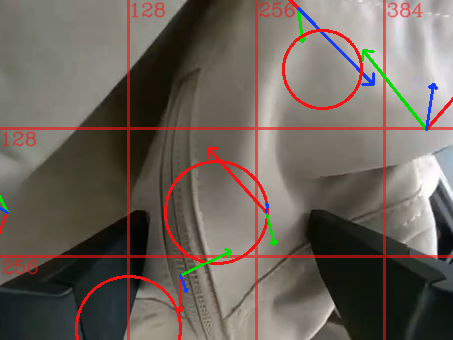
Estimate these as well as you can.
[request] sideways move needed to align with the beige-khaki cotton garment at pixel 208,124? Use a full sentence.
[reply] The lateral move that lines the hand up with the beige-khaki cotton garment at pixel 208,124 is 0.8 cm left.
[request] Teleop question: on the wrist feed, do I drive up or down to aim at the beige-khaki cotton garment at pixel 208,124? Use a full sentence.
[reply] For the jaws to point directly at the beige-khaki cotton garment at pixel 208,124, the camera frame direction is up.
